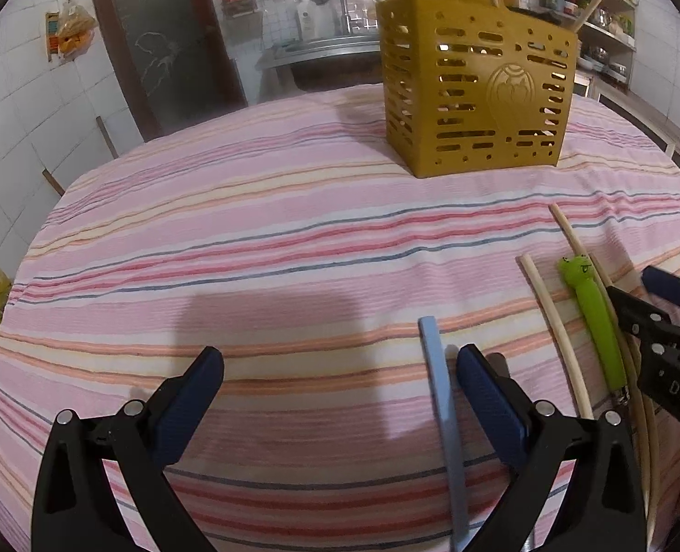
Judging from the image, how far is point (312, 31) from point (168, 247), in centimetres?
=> About 134.8 cm.
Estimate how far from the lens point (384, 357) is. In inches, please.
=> About 4.7 in.
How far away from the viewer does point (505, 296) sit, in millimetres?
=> About 126 mm.
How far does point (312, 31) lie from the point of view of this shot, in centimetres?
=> About 94.9 cm.
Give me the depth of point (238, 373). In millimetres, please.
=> About 120 mm.
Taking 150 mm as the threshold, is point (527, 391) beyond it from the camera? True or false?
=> False.
